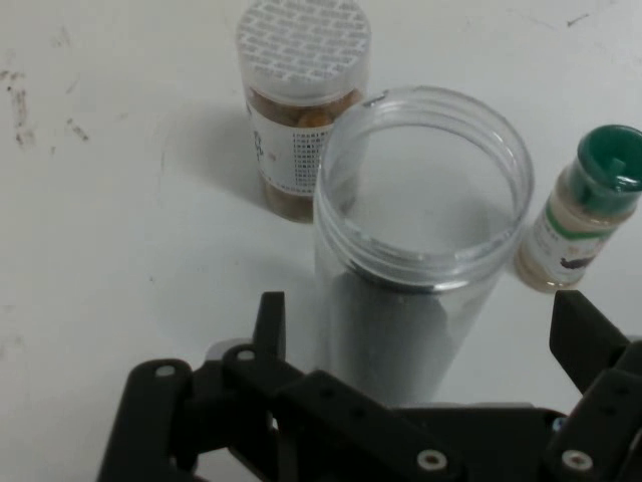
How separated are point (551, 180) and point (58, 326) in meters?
0.31

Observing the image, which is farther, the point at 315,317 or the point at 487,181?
the point at 315,317

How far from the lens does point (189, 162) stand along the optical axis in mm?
398

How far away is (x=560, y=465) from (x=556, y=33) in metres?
0.43

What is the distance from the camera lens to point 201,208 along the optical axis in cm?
38.0

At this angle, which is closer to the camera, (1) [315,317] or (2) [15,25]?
(1) [315,317]

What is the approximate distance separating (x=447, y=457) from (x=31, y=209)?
354 millimetres

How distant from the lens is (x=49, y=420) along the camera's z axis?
31.7 centimetres

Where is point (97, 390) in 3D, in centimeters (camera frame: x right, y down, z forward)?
(-11.9, 7.9, 32.4)

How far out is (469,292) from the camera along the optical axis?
0.18 m

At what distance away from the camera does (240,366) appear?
136 mm

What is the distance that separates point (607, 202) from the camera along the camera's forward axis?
0.28 metres

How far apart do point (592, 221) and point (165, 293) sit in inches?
9.07

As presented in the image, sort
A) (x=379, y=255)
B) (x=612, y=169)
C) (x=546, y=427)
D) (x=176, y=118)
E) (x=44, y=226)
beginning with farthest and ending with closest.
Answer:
(x=176, y=118)
(x=44, y=226)
(x=612, y=169)
(x=379, y=255)
(x=546, y=427)

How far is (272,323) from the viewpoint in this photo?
16.3cm

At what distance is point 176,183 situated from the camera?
390mm

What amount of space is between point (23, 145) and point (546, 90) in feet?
1.17

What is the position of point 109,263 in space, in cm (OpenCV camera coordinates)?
(-12.6, 1.4, 36.2)

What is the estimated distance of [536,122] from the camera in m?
0.41

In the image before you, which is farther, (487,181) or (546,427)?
(487,181)

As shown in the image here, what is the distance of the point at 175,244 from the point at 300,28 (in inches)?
5.95

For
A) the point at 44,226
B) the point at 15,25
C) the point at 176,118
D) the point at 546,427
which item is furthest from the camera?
the point at 15,25

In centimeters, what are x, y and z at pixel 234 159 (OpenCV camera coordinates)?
(-5.8, -5.4, 39.9)
